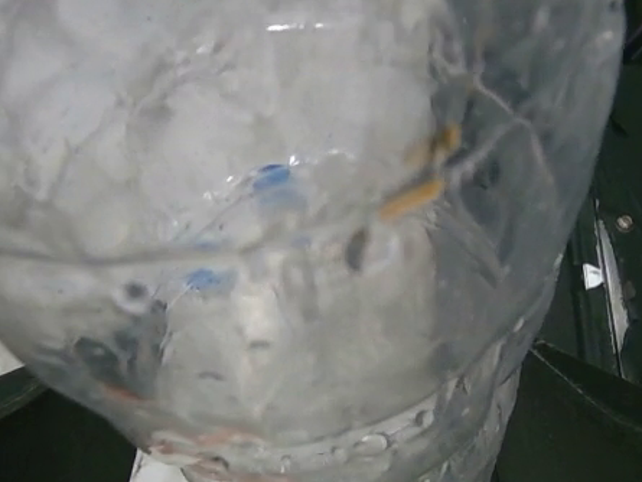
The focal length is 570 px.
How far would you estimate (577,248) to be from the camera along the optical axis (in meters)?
0.337

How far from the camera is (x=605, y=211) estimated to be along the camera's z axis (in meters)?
0.346

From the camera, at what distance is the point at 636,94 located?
0.392m

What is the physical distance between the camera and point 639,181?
35.6 centimetres

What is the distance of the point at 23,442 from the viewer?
0.283 feet

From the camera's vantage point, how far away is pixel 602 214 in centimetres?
34.5

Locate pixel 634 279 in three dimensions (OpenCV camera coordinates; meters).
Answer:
(0.183, 0.022, 0.322)

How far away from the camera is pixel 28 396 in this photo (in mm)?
91

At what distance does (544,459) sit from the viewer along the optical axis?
96mm

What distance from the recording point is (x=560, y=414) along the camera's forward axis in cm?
9.0

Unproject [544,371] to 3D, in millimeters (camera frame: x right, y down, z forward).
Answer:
(40, 23, 99)

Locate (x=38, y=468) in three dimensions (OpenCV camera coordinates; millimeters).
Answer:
(-45, 36, 90)
